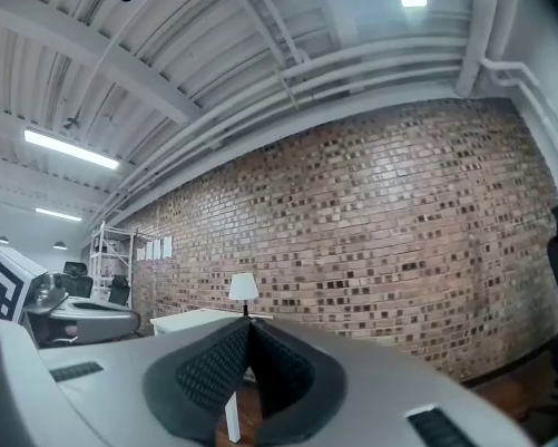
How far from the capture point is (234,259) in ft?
4.88

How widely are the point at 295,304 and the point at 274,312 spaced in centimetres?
19.0

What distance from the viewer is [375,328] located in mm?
970

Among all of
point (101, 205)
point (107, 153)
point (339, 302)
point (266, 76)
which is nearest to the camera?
point (339, 302)

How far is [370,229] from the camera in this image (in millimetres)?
1136

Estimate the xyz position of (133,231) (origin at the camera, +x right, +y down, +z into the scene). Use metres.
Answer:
(-2.700, 0.124, 2.454)

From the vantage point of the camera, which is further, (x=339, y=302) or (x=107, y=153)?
(x=107, y=153)

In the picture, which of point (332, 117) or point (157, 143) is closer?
point (332, 117)

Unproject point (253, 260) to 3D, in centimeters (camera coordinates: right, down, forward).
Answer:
(-21.7, 31.7, 141.4)

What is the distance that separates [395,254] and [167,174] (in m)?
2.88

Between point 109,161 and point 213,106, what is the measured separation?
133.8cm

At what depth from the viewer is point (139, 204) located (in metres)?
2.51

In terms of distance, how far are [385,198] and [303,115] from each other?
107.4 cm

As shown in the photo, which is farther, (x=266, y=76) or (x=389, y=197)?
(x=266, y=76)

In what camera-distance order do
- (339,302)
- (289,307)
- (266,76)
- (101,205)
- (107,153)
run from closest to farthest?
(339,302) → (289,307) → (266,76) → (107,153) → (101,205)

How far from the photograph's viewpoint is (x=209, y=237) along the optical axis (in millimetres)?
1652

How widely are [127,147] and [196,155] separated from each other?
114.3 cm

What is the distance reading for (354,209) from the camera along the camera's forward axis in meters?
1.20

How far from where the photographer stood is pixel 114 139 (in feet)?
5.05

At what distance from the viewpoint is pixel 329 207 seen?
1.27 metres

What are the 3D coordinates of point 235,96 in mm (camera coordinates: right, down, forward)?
(-330, -1069, 1199)

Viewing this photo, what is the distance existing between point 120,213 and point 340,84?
464.2 centimetres

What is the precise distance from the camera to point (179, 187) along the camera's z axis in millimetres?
2068
